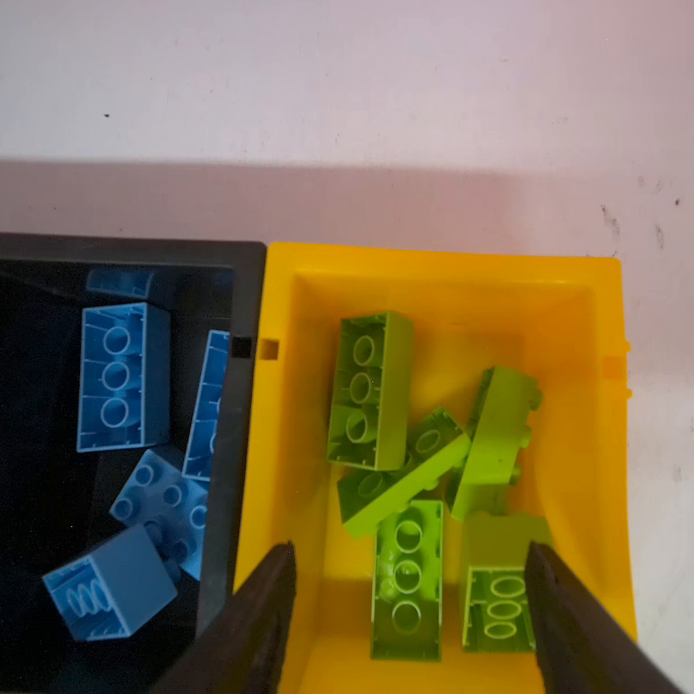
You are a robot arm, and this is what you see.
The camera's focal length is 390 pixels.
Must the gripper travel right to line up horizontally with the yellow bin near (528, 314), which stays where it is? -> yes
Which horizontal direction in the frame leads the yellow bin near (528, 314) to the lime green brick near (409, 533)? -> left
If the robot picked up the lime green brick near (409, 533) and carried it over to the yellow bin near (528, 314), would it move up or down in the image? -> up
If the gripper were moved 5 cm forward, would its fingertips stop short of the lime green brick near (409, 533)? -> yes
If the gripper travels 6 cm the way it's pointing, do its fingertips pass the point level with the yellow bin near (528, 314)? -> no
